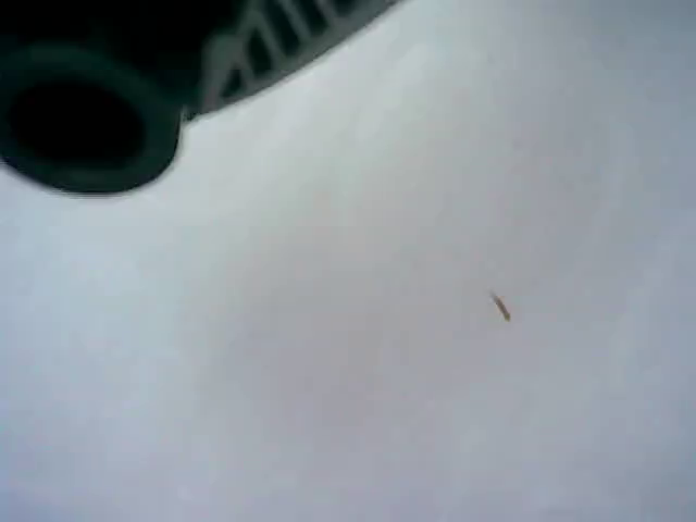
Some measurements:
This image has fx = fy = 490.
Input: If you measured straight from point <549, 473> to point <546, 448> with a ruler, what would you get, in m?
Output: 0.011 m
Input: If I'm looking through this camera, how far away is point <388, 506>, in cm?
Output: 21.7 cm
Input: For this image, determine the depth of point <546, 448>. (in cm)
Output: 23.2 cm
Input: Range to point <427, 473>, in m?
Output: 0.222 m
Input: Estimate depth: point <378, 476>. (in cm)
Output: 21.8 cm
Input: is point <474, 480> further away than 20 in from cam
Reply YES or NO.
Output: NO
